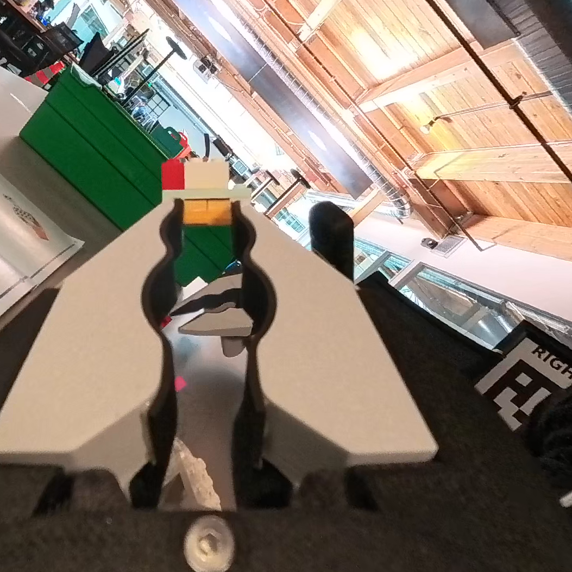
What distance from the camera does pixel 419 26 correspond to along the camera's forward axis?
438.1cm

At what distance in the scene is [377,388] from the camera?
7.9 centimetres

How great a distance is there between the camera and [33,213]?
302 mm

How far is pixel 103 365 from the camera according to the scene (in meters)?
0.07

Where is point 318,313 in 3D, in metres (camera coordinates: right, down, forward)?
(0.005, 0.005, 0.092)

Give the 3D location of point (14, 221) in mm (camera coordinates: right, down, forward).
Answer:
(-174, -42, 252)

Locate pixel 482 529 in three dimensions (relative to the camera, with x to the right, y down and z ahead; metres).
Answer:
(0.024, 0.030, 0.064)

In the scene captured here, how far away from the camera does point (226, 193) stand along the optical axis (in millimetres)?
151

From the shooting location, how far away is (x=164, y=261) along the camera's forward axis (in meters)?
0.10

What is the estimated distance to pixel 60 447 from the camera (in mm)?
61

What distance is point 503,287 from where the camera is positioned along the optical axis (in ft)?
17.90

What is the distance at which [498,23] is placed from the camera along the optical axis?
2.48 meters
